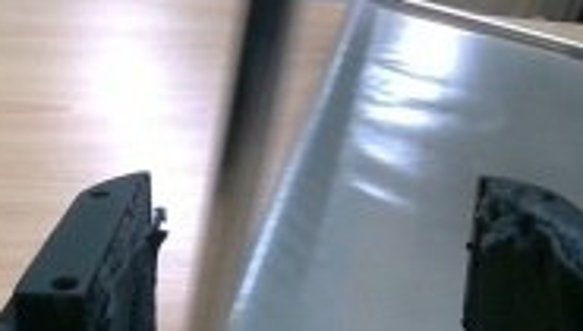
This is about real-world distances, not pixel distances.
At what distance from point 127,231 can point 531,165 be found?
12.49 inches

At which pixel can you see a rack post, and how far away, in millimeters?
(250, 140), 141 millimeters

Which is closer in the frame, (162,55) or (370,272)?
(370,272)

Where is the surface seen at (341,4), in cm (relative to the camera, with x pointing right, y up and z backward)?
(3.8, 12.4, -55.0)

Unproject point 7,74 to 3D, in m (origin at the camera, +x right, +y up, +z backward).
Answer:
(-0.139, 0.044, -0.329)

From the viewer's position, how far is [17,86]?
1.047 feet

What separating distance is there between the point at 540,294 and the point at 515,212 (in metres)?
0.013

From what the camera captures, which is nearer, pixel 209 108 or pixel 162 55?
pixel 209 108

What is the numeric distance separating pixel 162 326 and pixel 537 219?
14.5 centimetres

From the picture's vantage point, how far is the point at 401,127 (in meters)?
0.375

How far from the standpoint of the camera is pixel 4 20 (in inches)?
15.08

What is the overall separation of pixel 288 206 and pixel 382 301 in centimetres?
6.0

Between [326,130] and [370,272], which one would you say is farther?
[326,130]

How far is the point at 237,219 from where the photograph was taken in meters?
0.148

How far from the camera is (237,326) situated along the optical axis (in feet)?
0.708

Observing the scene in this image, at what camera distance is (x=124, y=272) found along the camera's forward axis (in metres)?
0.083

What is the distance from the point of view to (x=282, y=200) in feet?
0.938

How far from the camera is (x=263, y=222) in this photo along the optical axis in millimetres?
269
